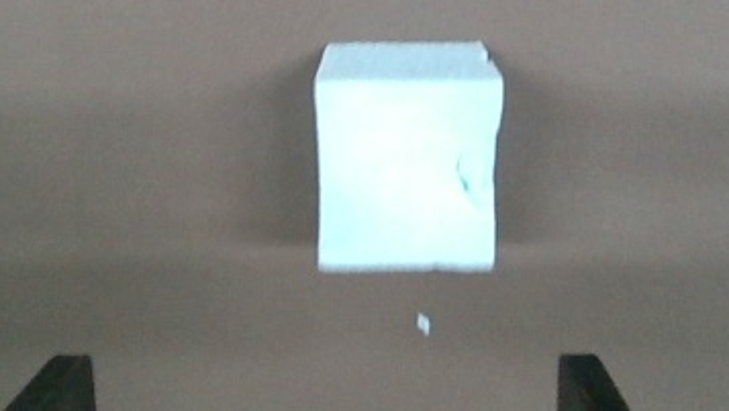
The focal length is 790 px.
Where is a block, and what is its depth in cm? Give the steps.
Pixel: (409, 111)
Endpoints: (320, 157), (495, 155)
Span in pixels = √((495 − 320)² + (157 − 155)²) = 175 px
Physical span ≈ 5.5 cm
Distance = focal length × physical span / span in pixels = 790 × 5.5 / 175 = 24.8 cm
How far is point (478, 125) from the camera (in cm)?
24.3
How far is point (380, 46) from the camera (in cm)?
29.7
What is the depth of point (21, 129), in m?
0.305
